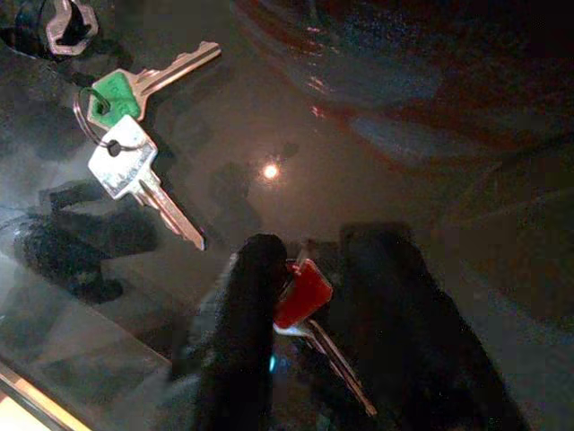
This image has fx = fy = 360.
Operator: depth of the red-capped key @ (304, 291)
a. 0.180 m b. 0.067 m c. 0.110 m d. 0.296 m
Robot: c
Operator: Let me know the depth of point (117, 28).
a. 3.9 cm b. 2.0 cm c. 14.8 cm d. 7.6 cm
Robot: c
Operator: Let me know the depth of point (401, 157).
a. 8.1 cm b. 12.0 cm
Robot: b
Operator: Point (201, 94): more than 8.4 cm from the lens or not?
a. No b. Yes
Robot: b
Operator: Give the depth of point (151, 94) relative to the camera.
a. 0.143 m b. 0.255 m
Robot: a
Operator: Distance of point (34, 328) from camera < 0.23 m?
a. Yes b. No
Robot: a
